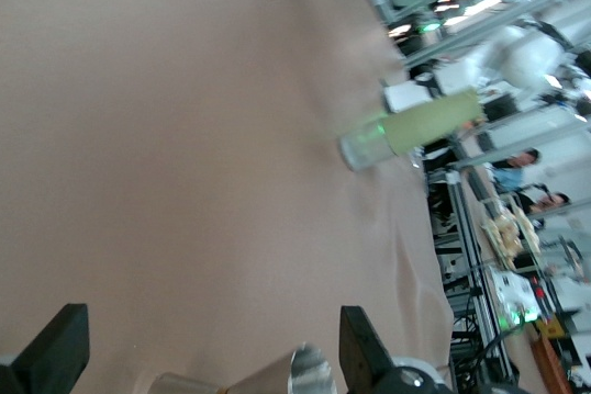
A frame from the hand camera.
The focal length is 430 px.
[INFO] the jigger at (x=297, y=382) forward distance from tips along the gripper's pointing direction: 6.2 cm.
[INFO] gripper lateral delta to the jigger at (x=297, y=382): Right by 4.0 cm.
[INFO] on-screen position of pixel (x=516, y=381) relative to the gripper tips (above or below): Below.
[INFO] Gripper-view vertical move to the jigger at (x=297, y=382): Down.
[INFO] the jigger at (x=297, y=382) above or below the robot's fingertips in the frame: Below.
